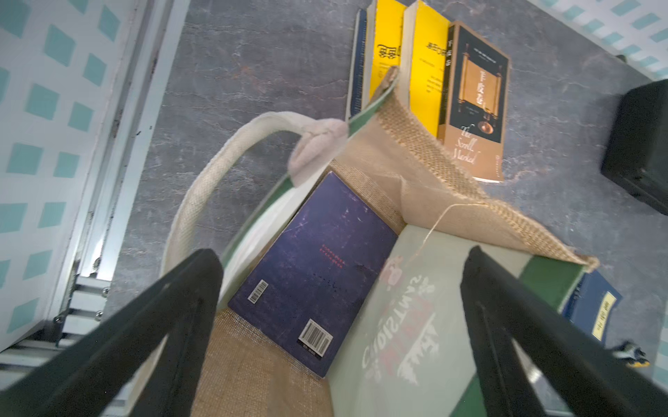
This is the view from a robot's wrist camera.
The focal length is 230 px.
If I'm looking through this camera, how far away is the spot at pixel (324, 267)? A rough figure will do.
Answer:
Approx. 12 in
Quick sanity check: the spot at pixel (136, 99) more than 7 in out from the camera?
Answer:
Yes
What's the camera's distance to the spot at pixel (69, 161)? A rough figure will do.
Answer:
Approx. 11 in
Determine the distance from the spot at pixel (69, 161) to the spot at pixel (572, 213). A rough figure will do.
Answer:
Approx. 31 in
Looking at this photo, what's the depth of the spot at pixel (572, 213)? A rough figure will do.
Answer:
Approx. 18 in
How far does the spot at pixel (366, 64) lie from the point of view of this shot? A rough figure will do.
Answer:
Approx. 13 in
